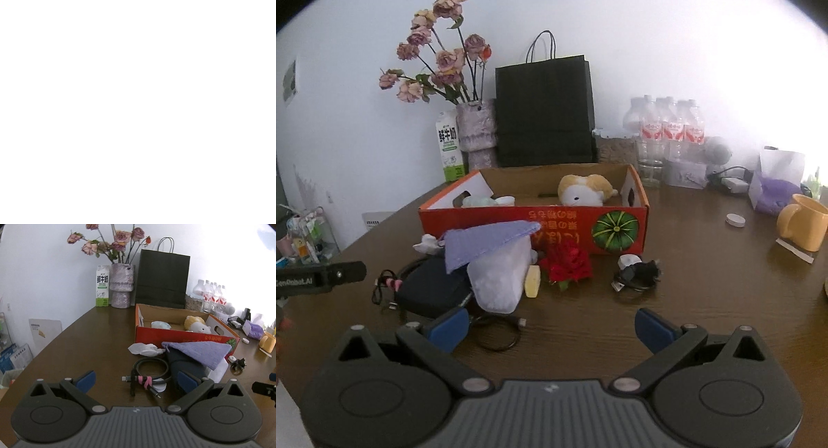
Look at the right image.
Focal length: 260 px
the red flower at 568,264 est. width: 5.3 centimetres
